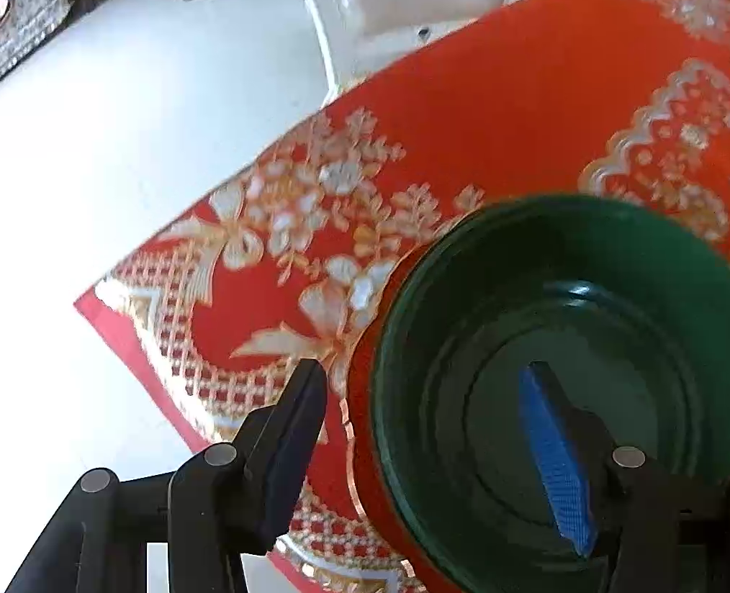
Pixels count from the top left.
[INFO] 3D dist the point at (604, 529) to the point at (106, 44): 255 cm
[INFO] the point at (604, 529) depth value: 6 cm
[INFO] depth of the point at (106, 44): 174 cm
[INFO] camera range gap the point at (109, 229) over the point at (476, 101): 93 cm
